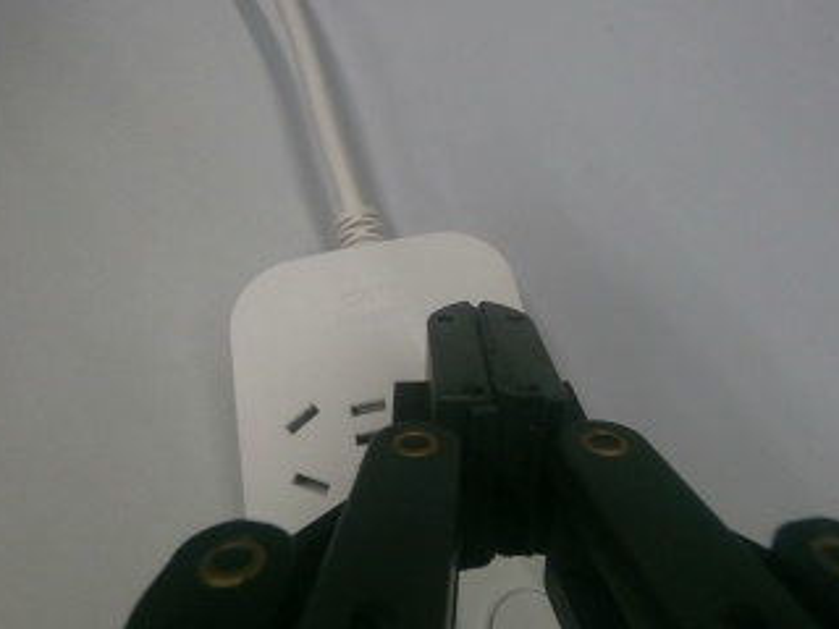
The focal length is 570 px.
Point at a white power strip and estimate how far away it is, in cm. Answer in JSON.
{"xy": [326, 328], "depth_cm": 12.9}
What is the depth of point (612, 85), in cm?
19.4
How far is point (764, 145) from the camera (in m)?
0.184
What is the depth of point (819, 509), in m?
0.143
